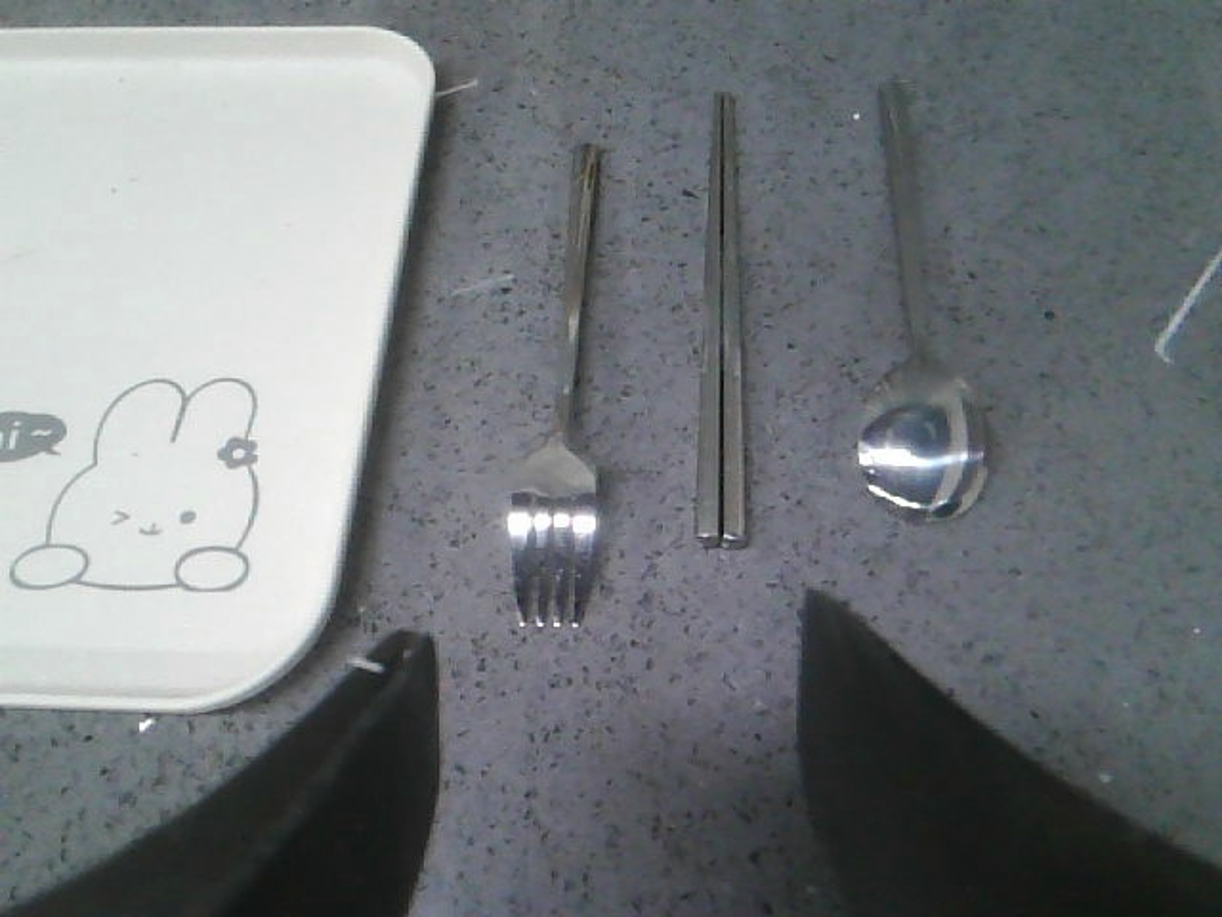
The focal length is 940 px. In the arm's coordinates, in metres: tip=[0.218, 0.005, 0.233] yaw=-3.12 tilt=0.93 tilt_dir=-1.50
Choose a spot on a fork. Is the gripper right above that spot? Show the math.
Fork: pixel (554, 497)
Spot straight below the gripper: (664, 863)
Offset right in the picture: about -0.027 m
Offset up in the picture: about 0.095 m
Picture right, in the arm's axes = (cos(yaw), sin(yaw)) = (cos(-3.12), sin(-3.12)) = (-1.000, -0.022)
Picture up, in the arm's axes = (-sin(yaw), cos(yaw)) = (0.022, -1.000)
Move = offset right * picture right + offset up * picture up = -0.027 * (-1.000, -0.022) + 0.095 * (0.022, -1.000) = (0.029, -0.094) m
Goal = tip + move = (0.218, 0.005) + (0.029, -0.094) = (0.247, -0.089) m
Distance to move = sqrt(0.029^2 + (-0.094)^2) = 0.098 m
Lined up (within 0.02 m)? 0.098 >= 0.02, so no
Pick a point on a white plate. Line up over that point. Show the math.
White plate: pixel (210, 182)
Spot straight below the gripper: (664, 863)
Offset right in the picture: about -0.154 m
Offset up in the picture: about 0.228 m
Picture right, in the arm's axes = (cos(yaw), sin(yaw)) = (cos(-3.12), sin(-3.12)) = (-1.000, -0.022)
Picture up, in the arm's axes = (-sin(yaw), cos(yaw)) = (0.022, -1.000)
Move = offset right * picture right + offset up * picture up = -0.154 * (-1.000, -0.022) + 0.228 * (0.022, -1.000) = (0.159, -0.225) m
Goal = tip + move = (0.218, 0.005) + (0.159, -0.225) = (0.377, -0.220) m
Distance to move = sqrt(0.159^2 + (-0.225)^2) = 0.276 m
Already lined up (within 0.02 m)? 0.276 >= 0.02, so no
